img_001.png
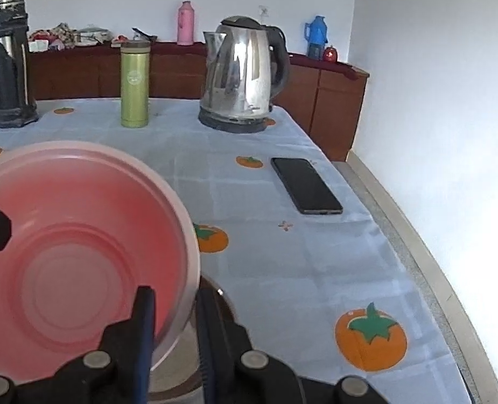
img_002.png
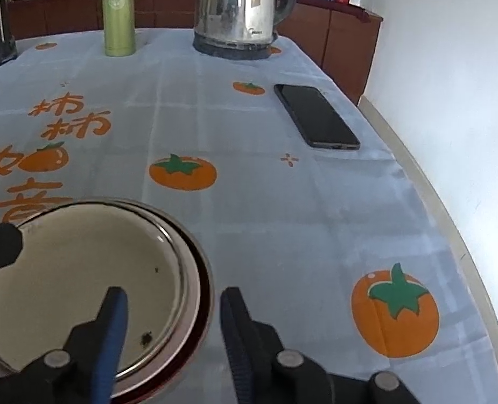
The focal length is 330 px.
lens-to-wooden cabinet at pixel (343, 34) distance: 211.9 centimeters
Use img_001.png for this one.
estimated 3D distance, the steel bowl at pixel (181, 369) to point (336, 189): 41.2 centimeters
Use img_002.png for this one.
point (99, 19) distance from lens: 186.4 centimeters
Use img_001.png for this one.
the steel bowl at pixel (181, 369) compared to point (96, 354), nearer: point (96, 354)
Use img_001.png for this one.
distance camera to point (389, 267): 40.0 centimeters
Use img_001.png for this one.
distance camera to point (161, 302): 13.5 centimeters
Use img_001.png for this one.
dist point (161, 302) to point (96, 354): 6.4 centimeters
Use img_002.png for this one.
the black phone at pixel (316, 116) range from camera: 42.9 centimeters
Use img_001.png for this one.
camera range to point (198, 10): 228.2 centimeters
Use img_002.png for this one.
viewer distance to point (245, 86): 48.4 centimeters
